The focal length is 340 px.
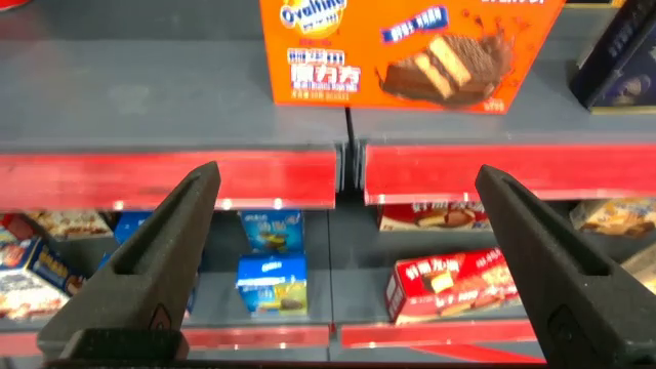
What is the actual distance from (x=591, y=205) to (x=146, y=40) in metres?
0.687

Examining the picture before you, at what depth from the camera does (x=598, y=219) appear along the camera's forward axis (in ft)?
1.854

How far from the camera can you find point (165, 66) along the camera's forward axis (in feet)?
0.941

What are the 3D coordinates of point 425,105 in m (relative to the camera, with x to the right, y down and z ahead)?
(0.072, -0.057, 0.244)

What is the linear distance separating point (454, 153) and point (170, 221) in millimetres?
190

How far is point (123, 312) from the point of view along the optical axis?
66mm

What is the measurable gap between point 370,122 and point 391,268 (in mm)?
401

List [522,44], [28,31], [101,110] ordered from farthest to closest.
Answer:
1. [28,31]
2. [101,110]
3. [522,44]

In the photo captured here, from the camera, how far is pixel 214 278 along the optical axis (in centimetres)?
58.2

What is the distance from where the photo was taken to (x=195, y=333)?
53.8cm

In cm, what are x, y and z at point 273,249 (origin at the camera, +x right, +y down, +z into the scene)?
(-8.7, 10.6, 54.0)

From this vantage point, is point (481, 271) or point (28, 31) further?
point (481, 271)

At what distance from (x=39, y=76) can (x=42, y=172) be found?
10.8cm

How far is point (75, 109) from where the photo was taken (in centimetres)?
25.3

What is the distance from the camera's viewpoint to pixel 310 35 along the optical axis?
209 millimetres

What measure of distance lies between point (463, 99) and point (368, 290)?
1.323 ft

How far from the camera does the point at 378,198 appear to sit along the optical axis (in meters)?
0.242

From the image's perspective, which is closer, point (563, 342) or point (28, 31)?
point (563, 342)

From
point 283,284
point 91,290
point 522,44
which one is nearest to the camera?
point 91,290

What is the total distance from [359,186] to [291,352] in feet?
1.390

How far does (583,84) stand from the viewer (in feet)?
0.826

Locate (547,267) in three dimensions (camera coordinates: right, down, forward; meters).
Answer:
(0.055, 0.021, 0.083)
